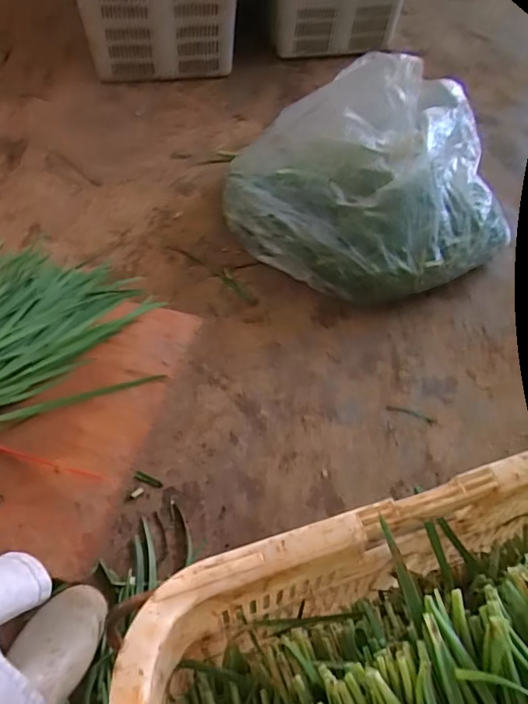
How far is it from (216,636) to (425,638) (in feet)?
0.567

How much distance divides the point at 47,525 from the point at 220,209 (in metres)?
0.737

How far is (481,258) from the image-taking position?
961 millimetres

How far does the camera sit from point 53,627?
22.74 inches

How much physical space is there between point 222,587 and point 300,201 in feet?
2.418

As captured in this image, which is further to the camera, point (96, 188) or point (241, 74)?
point (241, 74)

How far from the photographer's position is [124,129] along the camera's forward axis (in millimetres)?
1238

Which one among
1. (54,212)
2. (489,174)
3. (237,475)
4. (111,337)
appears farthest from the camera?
(489,174)

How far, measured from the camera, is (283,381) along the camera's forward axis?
2.756ft

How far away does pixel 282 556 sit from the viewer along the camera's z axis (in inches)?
13.36

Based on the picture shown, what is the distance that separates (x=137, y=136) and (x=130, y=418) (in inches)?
36.28

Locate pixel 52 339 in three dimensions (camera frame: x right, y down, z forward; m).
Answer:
(-0.241, -0.014, 0.575)

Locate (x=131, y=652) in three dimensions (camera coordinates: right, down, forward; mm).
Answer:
(-79, 179, 301)

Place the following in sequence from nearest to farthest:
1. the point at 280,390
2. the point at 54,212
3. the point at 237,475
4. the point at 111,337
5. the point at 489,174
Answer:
the point at 111,337, the point at 237,475, the point at 280,390, the point at 54,212, the point at 489,174

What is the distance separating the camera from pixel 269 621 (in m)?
0.411

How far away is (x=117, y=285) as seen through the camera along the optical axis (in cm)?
65.4

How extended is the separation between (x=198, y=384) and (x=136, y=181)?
0.549 m

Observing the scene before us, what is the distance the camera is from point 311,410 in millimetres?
806

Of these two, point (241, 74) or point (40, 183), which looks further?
point (241, 74)

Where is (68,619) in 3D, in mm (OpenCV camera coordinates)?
(-228, 312, 588)

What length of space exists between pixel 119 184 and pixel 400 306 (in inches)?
26.35

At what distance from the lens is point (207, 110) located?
4.311 feet

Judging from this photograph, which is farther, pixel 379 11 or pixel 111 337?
pixel 379 11
